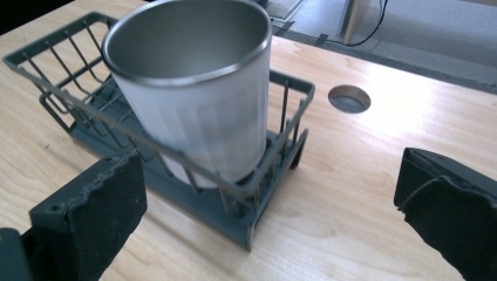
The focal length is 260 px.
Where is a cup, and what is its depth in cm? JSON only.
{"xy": [186, 48], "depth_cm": 17.6}
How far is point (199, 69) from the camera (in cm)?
18.7
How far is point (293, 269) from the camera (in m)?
0.194
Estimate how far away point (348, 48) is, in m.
1.454
